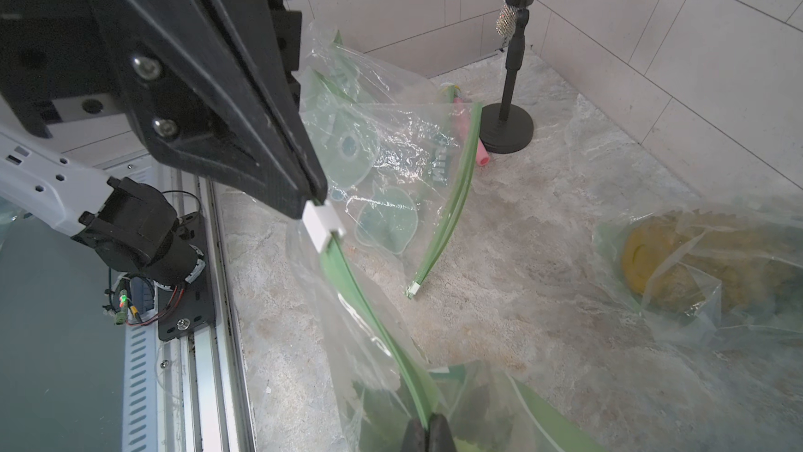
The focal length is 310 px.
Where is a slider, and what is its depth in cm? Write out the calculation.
Pixel: (323, 223)
Edges: (307, 230), (337, 215)
Size in the image = √((337 - 307)² + (230 - 215)²) = 34 px
Actual size ≈ 1.2 cm
Depth = focal length × actual size / size in the image = 310 × 1.2 / 34 = 10.9 cm
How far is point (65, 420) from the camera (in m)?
0.388
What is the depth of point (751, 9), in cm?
37.5
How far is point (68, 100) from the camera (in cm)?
11.2
